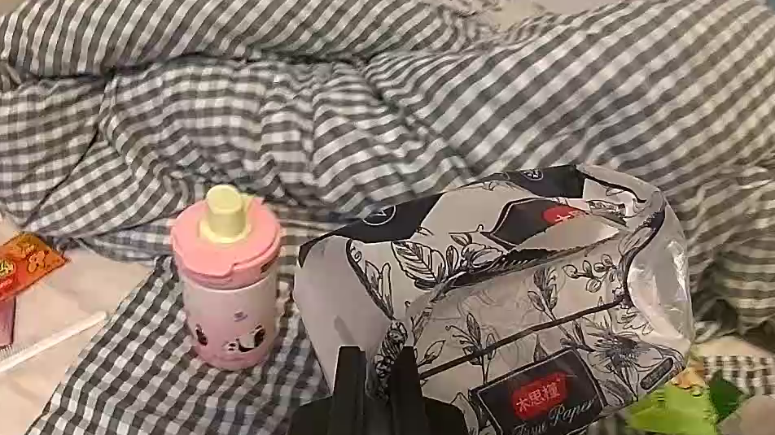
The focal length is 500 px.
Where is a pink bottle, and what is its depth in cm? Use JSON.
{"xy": [225, 237], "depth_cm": 35.1}
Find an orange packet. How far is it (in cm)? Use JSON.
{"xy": [13, 267], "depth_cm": 47.8}
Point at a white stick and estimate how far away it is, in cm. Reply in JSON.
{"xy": [17, 358], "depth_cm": 38.3}
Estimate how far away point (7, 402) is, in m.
0.34
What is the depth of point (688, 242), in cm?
40.8
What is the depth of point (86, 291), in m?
0.47
